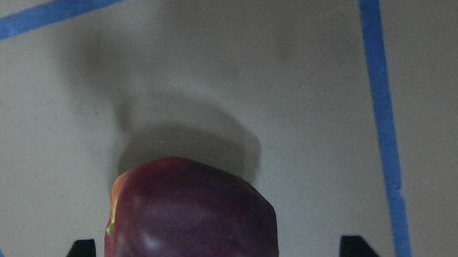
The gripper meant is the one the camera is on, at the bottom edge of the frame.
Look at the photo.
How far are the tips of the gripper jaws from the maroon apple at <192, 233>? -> 1.1 cm.
